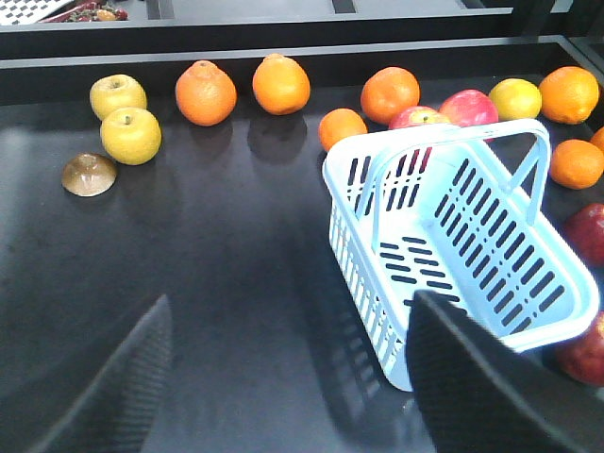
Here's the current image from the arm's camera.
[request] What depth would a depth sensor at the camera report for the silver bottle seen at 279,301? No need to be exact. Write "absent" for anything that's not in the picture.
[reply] absent
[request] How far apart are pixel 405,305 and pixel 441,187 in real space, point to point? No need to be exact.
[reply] It's about 17 cm.
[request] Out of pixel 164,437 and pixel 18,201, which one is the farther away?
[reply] Pixel 18,201 lies farther out.
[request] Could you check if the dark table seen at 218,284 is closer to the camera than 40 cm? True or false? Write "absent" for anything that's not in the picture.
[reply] false
